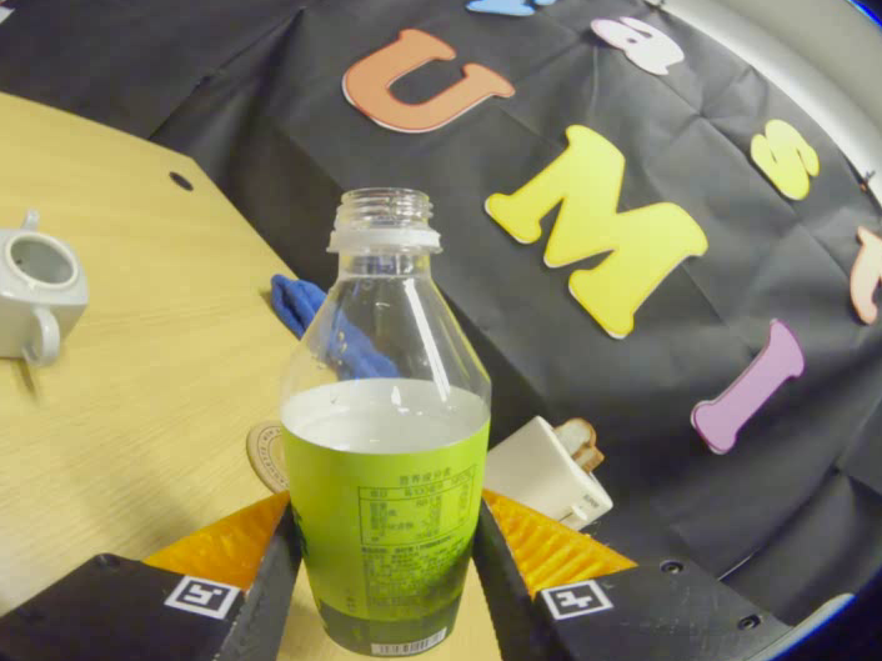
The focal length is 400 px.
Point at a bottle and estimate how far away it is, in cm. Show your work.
Location: (386, 382)
Edges: (281, 421), (489, 421)
Apparent size = 489 − 281 = 208 px
True size ≈ 5.3 cm
Depth = focal length × true size ÷ apparent size = 400 × 5.3 ÷ 208 = 10.2 cm
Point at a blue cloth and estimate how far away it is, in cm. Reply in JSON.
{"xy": [297, 295], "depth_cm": 55.4}
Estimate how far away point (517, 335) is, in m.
0.656
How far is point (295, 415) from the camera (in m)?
0.096
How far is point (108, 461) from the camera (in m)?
0.187
